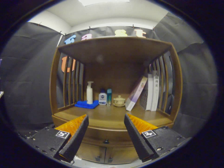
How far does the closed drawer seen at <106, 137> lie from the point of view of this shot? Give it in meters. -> 0.200
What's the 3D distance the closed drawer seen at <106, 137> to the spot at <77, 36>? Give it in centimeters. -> 159.0
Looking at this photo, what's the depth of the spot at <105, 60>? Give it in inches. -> 19.6
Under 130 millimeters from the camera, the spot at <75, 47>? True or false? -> False
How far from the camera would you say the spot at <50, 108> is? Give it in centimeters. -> 76.1
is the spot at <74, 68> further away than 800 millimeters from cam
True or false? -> False
